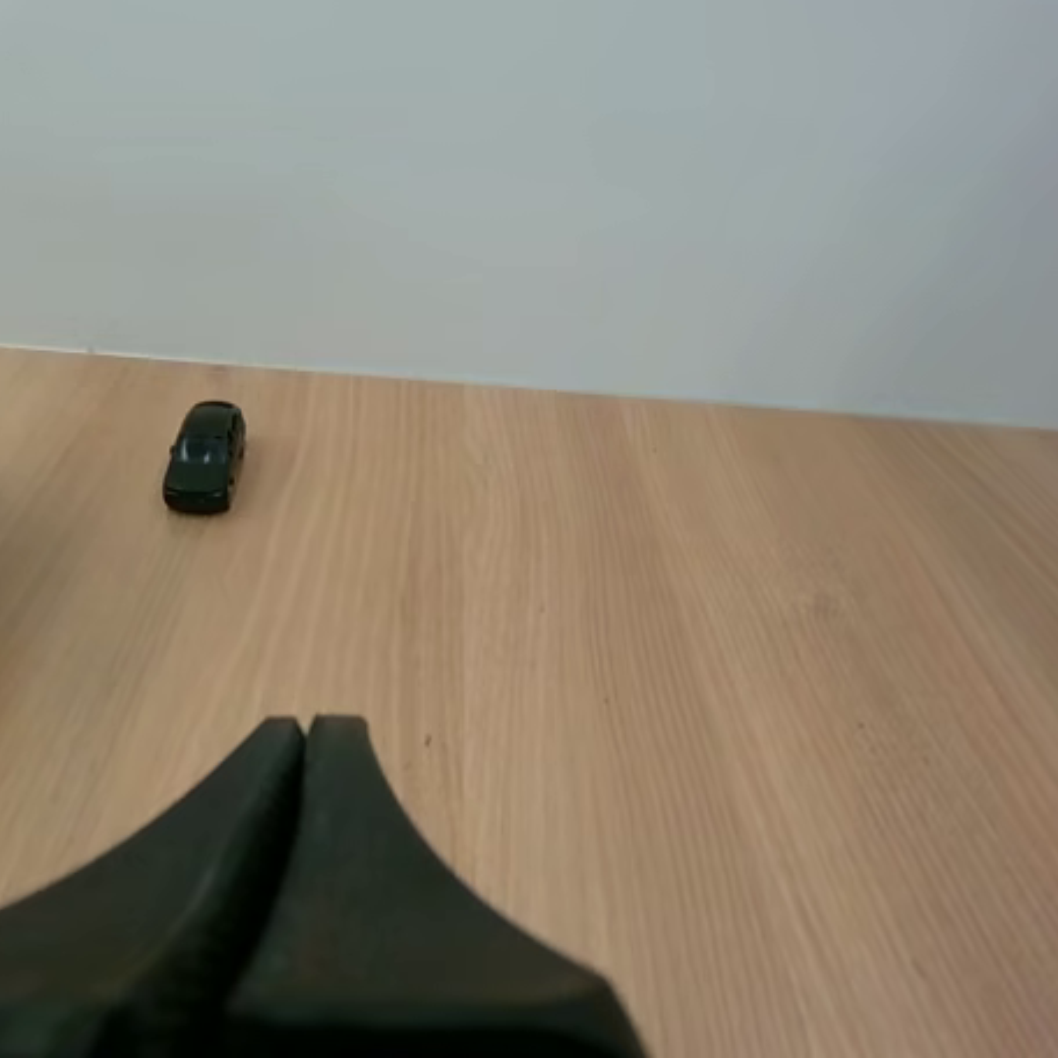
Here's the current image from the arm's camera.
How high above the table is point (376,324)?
2.9cm
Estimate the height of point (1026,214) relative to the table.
11.3cm
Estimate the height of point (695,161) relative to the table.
12.4cm
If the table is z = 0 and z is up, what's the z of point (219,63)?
15.0cm
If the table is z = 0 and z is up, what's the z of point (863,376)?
2.2cm
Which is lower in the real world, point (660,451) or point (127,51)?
point (660,451)
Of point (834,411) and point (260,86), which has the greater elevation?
point (260,86)
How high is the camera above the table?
22.1cm
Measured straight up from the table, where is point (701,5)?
18.8cm
